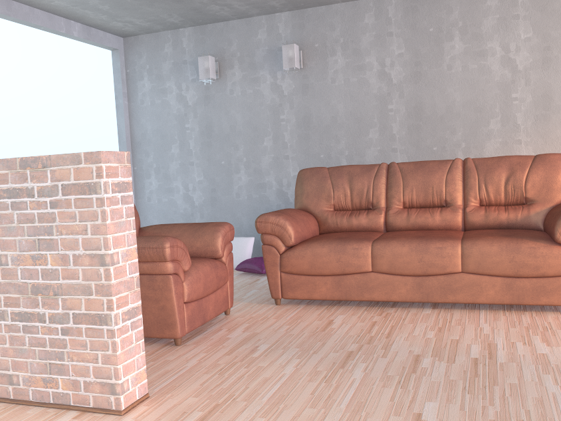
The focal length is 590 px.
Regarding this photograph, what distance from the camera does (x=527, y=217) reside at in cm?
413

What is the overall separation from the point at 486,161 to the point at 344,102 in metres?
1.66

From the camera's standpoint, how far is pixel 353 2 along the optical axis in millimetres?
5528

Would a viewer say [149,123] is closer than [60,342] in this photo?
No

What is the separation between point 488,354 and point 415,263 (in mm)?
987

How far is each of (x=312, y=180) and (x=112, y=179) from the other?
8.56 ft

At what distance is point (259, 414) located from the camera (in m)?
2.28

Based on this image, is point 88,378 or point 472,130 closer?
point 88,378

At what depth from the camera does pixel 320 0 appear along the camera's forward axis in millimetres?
5429

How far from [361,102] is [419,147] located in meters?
0.68

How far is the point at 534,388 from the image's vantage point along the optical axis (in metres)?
2.42

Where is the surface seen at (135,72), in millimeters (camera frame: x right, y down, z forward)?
(-1554, -1478, 6322)

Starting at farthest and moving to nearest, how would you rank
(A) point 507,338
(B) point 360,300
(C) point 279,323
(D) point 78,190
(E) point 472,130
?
(E) point 472,130 → (B) point 360,300 → (C) point 279,323 → (A) point 507,338 → (D) point 78,190

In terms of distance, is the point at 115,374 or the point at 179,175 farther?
the point at 179,175

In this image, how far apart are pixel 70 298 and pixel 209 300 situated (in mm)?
1314

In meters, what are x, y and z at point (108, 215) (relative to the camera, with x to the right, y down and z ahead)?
(-0.67, 0.02, 2.29)

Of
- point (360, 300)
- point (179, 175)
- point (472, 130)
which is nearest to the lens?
point (360, 300)

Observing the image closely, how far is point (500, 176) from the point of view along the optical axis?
14.0ft

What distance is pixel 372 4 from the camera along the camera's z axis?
547cm

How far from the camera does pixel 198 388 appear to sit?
8.52 feet

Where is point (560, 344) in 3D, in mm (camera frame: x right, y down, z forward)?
(1401, 669, 2985)

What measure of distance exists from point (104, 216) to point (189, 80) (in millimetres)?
4088

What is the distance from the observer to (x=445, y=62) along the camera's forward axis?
17.4 ft
